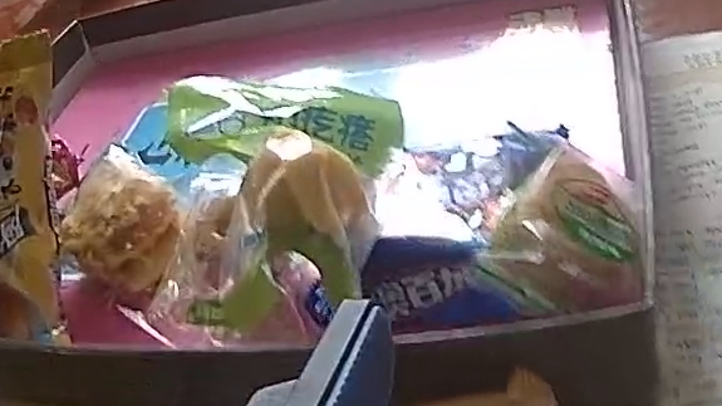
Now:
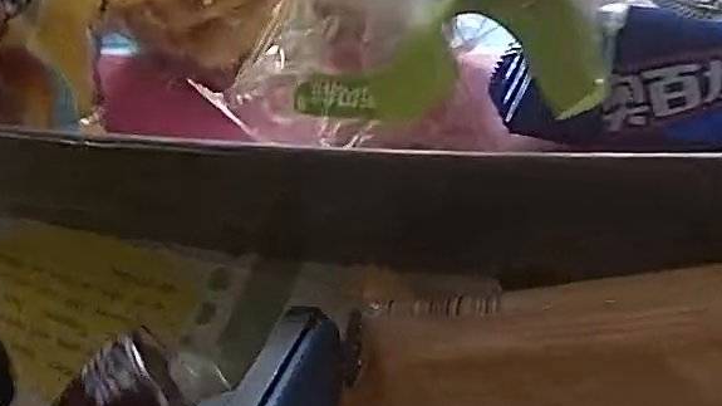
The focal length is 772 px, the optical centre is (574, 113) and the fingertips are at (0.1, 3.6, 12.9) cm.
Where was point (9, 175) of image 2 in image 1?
[4, 373]
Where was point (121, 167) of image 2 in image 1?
[82, 366]
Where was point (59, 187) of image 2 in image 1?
[41, 381]
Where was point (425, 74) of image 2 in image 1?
[256, 299]
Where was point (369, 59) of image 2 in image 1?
[224, 290]
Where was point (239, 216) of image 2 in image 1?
[163, 394]
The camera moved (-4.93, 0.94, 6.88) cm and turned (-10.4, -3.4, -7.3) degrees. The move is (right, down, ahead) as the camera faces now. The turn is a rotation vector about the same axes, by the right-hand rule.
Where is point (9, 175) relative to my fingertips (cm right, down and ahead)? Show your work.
Match in image 1: (4, 373)
Lens distortion: too large to triangulate
Depth ≈ 13.8 cm
Right of the camera ≈ -12.6 cm
Down from the camera ≈ 1.4 cm
From the fingertips = (right, down, depth) − fingertips = (-12.6, 1.4, 13.8) − (0.1, 3.6, 12.9) = (-12.7, -2.2, 0.9) cm
Is that point where the fingertips would close? no
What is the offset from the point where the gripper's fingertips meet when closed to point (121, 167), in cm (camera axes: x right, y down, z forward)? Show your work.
Match in image 1: (82, 366)
Lens distortion: too large to triangulate
Depth ≈ 12.4 cm
Right of the camera ≈ -8.3 cm
Down from the camera ≈ 1.0 cm
From the fingertips = (right, down, depth) − fingertips = (-8.3, 1.0, 12.4) − (0.1, 3.6, 12.9) = (-8.4, -2.6, -0.5) cm
Is that point where the fingertips would close? no
